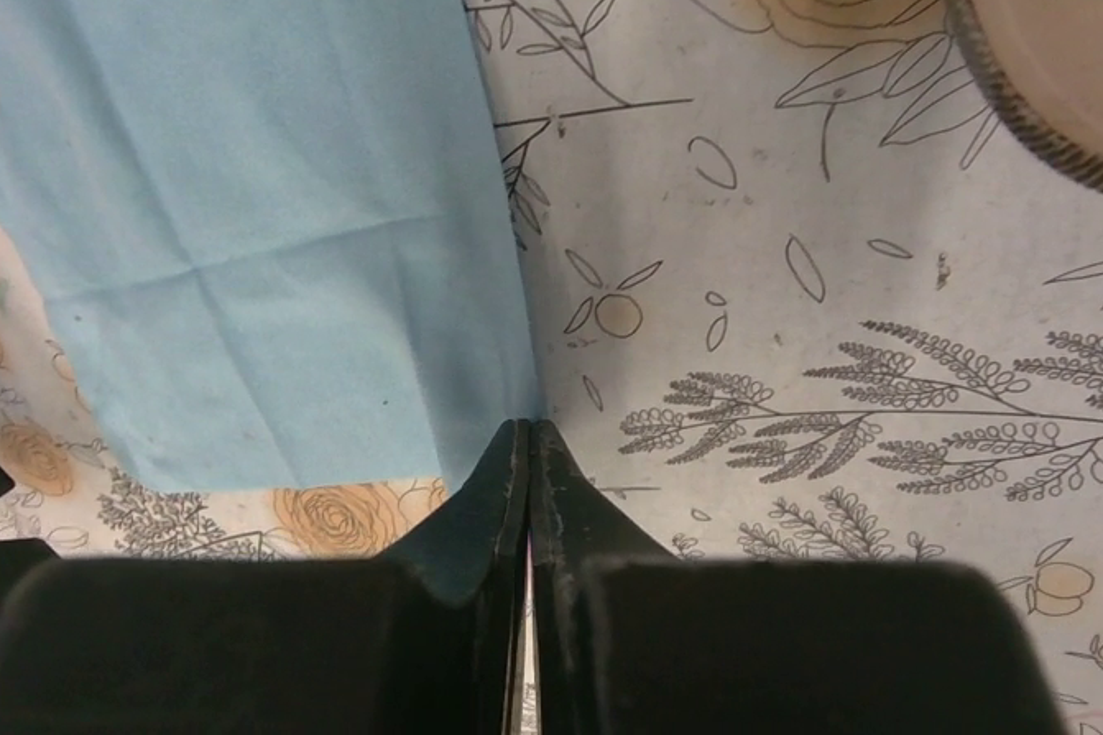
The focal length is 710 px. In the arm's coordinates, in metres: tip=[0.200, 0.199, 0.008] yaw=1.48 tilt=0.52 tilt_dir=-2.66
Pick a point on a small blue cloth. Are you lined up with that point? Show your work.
Small blue cloth: pixel (216, 109)
Where the gripper would land: (538, 421)
Error right in the image ≈ -0.068 m
Error up in the image ≈ 0.064 m
Image right, in the arm's axes = (cos(yaw), sin(yaw)) = (cos(1.48), sin(1.48)) = (0.091, 0.996)
Image up, in the arm's axes = (-sin(yaw), cos(yaw)) = (-0.996, 0.091)
Move = error right · image right + error up · image up = -0.068 · (0.091, 0.996) + 0.064 · (-0.996, 0.091) = (-0.070, -0.062) m
Target = tip + move = (0.200, 0.199) + (-0.070, -0.062) = (0.130, 0.137) m
Distance to move = √((-0.070)² + (-0.062)²) = 0.094 m
Lined up (within 0.02 m)? 0.094 ≥ 0.02, so no
